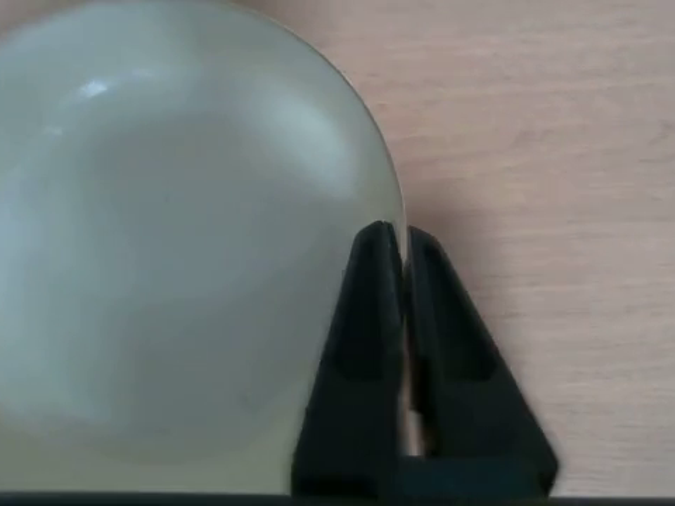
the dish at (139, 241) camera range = 15.7 centimeters
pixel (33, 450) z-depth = 15.1 centimeters
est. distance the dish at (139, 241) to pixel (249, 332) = 4.9 centimeters
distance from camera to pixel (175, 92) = 15.7 centimeters
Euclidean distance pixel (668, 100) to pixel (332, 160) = 11.4 centimeters
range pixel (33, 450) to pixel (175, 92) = 12.5 centimeters
